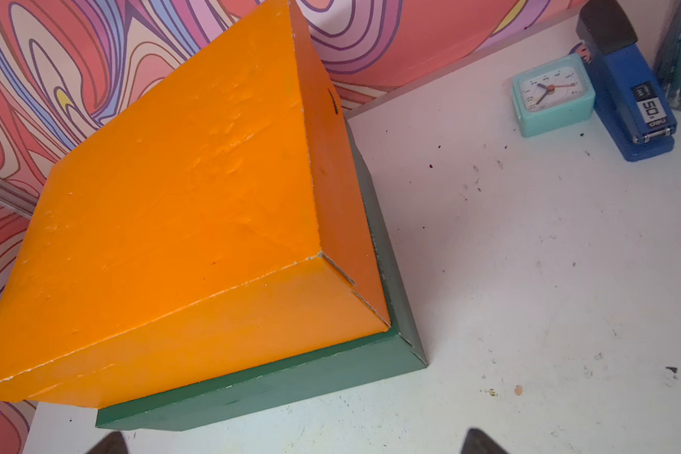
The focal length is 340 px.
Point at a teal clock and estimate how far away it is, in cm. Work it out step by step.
Location: (553, 93)
Opposite edges: (543, 65), (562, 126)
Apparent span = sqrt((562 - 543)^2 + (126 - 65)^2) = 64 px
Actual span: about 7.0 cm
Distance from the camera = focal length * actual span / apparent span = 340 * 7.0 / 64 = 37.2 cm
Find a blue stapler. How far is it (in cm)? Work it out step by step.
Location: (635, 112)
Opposite edges: (584, 5), (654, 155)
Apparent span = sqrt((654 - 584)^2 + (155 - 5)^2) = 166 px
Actual span: about 16.1 cm
Distance from the camera = focal length * actual span / apparent span = 340 * 16.1 / 166 = 33.0 cm
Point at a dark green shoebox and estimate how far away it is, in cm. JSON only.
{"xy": [376, 357], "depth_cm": 28.4}
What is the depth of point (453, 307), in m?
0.348
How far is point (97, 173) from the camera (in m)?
0.336
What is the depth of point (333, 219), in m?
0.197
